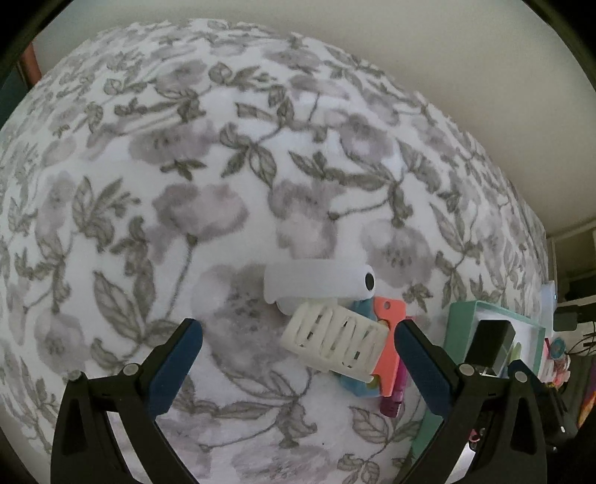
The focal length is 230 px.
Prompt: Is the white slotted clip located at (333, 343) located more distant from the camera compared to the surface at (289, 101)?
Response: No

